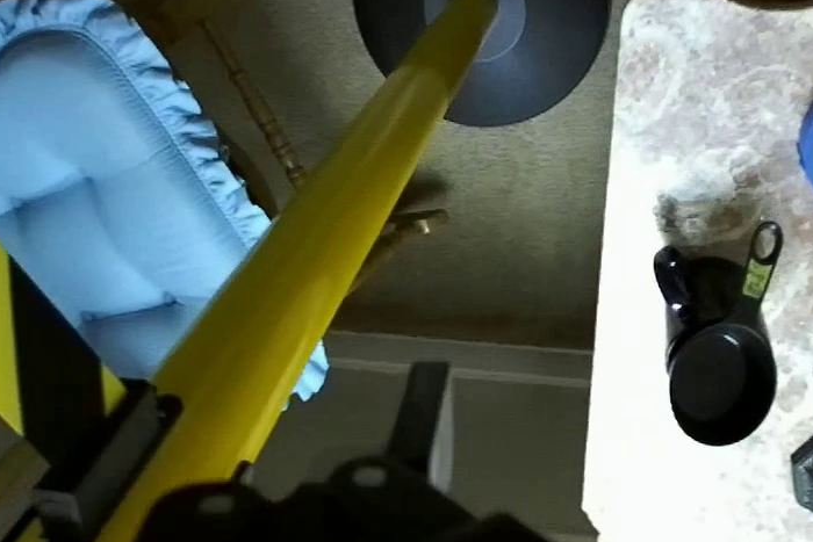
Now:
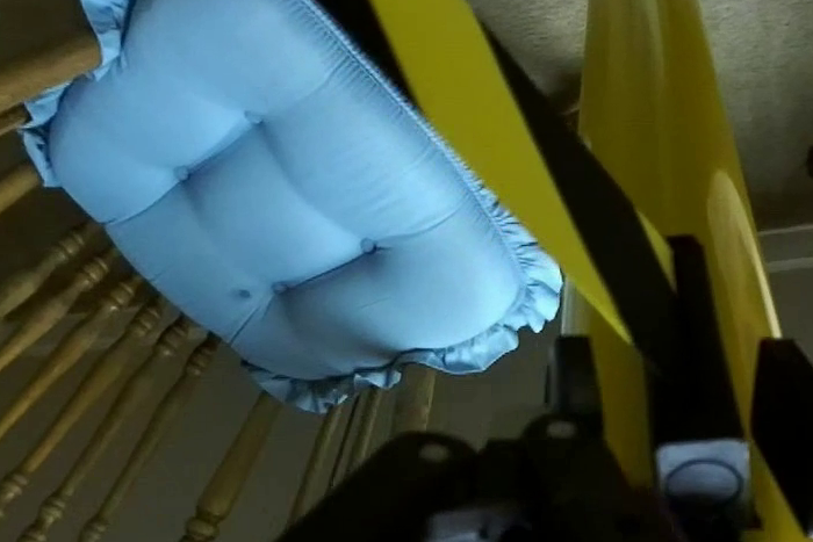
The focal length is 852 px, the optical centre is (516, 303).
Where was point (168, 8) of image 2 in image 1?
[21, 75]
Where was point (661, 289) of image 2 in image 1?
[91, 414]
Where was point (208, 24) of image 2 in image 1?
[54, 96]
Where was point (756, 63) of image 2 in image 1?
[566, 206]
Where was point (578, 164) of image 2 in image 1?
[45, 341]
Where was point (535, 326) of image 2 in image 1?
[302, 394]
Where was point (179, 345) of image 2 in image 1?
out of view
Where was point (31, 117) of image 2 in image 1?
out of view
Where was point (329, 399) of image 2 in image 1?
hidden
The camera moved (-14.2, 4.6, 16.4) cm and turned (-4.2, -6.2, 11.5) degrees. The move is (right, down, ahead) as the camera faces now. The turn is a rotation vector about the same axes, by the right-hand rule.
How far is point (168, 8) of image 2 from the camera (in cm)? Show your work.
Match in image 1: (21, 75)
Lens distortion: small
With the camera's turn undone = (21, 75) rotated by (4.2, 6.2, -11.5) degrees = (90, 113)
Disparity in y = 113 - 8 = 105 px
Pixels from centre = 113 - 303 = -190 px
Depth = (focal length × move down - pixels from centre × move ahead) / disparity = (852 × 4.6 - (-190) × 16.4) / 105 = (3919.2 - (-3116)) / 105 = 7035.2 / 105 = 67.0 cm
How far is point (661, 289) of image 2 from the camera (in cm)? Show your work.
Match in image 1: (91, 414)
Lens distortion: small
With the camera's turn undone = (91, 414) rotated by (4.2, 6.2, -11.5) degrees = (226, 417)
Disparity in x = 226 - 661 = -435 px
Pixels from centre = 226 - 516 = -290 px
Depth = (focal length × move right - pixels from centre × move ahead) / disparity = (852 × (-14.2) - (-290) × 16.4) / (-435) = (-12098.4 - (-4756)) / (-435) = -7342.4 / (-435) = 16.9 cm
